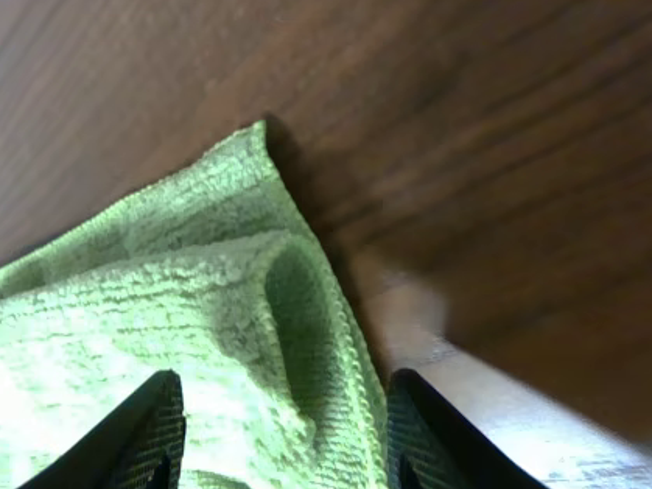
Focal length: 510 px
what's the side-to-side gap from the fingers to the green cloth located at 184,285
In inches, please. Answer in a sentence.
Measured left/right from the fingertips, the green cloth located at 184,285 sits 0.9 in left.
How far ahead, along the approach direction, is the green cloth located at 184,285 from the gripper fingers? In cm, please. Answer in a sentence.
In the gripper's forward direction, the gap from the tips to the green cloth located at 184,285 measures 3.5 cm.
